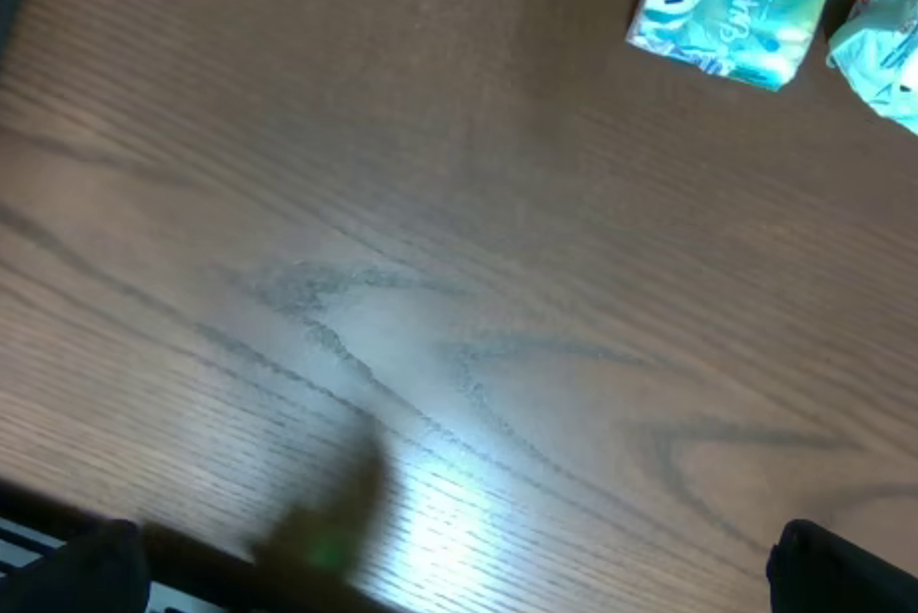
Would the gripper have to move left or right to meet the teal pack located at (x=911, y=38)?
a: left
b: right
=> b
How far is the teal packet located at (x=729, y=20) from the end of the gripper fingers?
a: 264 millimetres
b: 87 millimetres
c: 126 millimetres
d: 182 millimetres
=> a
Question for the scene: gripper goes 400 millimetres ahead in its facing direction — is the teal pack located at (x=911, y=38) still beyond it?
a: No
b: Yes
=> a
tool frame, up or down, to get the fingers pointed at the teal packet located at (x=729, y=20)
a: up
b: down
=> a
